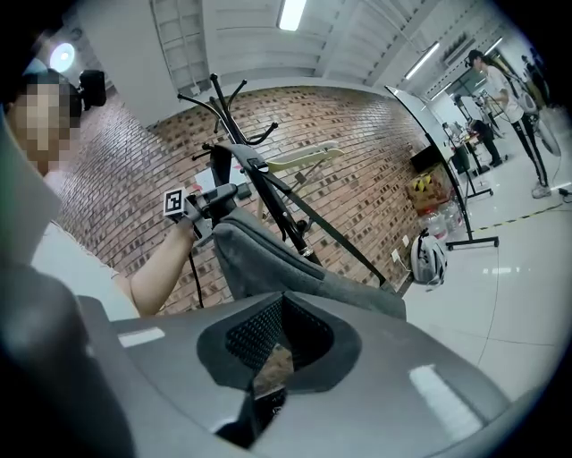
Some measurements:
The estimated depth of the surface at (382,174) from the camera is 112.8 cm.
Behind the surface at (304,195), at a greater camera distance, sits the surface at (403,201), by 25.5 cm.
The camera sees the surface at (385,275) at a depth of 94.0 cm.
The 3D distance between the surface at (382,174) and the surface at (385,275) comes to 94.9 cm.
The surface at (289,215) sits 37.1 cm from the camera.
